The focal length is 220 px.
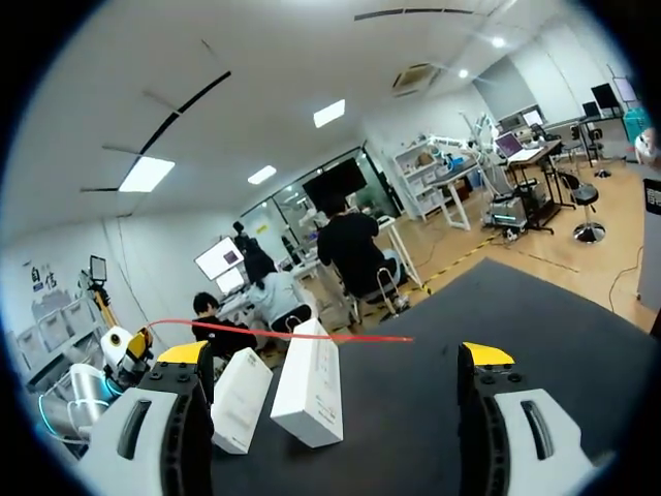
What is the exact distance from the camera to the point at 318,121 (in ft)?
10.957

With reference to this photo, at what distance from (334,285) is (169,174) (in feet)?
8.469

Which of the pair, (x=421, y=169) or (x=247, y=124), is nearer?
(x=247, y=124)

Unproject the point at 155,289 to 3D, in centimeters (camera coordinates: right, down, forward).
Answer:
(-237.5, 49.1, 211.0)

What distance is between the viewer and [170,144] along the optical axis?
1.642 metres

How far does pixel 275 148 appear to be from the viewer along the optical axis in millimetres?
3572

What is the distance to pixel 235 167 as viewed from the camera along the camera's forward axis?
3387 millimetres

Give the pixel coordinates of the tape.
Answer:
(356, 338)

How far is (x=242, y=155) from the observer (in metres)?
3.107

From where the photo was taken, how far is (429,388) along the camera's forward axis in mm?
275

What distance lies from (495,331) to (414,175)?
174.74 inches

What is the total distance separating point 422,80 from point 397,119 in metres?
1.204

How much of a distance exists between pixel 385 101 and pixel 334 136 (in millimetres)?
1434

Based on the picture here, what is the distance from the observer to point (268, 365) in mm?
2118

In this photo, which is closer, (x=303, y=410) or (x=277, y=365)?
(x=303, y=410)

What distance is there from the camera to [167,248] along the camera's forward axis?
267.9 centimetres

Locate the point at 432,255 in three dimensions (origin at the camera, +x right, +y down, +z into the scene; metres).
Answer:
(1.215, 0.040, 2.563)

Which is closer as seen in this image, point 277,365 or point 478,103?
point 277,365
